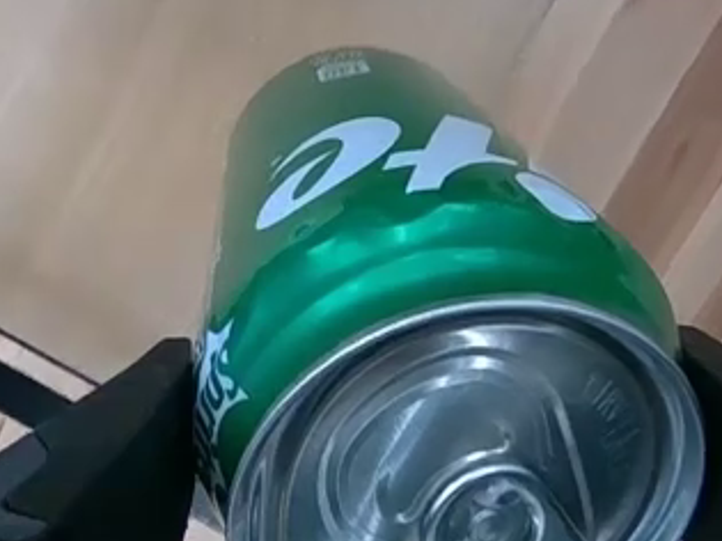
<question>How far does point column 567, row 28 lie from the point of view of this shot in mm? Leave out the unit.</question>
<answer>343</answer>
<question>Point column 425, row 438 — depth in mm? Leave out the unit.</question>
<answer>75</answer>
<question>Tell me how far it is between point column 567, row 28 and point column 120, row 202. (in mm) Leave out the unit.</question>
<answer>236</answer>
